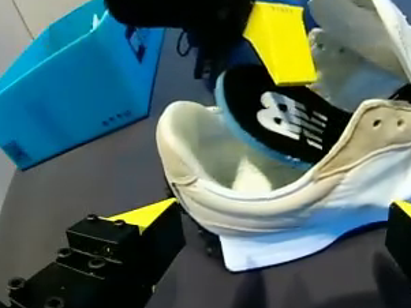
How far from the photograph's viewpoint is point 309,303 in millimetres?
170

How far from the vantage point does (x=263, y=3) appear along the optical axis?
126 mm

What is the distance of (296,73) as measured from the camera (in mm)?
121

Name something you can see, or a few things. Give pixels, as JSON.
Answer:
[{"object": "tongue", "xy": [378, 34]}, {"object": "dark blue insole", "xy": [287, 119]}]

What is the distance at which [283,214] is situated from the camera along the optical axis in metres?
0.142

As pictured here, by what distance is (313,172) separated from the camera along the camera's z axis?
0.417ft

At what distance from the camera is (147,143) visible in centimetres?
35.7

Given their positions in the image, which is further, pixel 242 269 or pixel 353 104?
pixel 242 269

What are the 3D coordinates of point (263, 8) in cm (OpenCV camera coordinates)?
(2.5, -6.9, 12.3)

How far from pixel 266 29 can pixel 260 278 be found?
169 mm

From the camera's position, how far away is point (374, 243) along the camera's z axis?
0.565 ft

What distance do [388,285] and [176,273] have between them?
6.32 inches

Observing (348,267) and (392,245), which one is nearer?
(392,245)

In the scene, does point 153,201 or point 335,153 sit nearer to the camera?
point 335,153

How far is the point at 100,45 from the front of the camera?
0.319 metres

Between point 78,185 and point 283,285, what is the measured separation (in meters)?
0.288

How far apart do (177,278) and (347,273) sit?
0.131m

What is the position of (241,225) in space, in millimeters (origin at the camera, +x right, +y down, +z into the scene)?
(18, 40, 158)
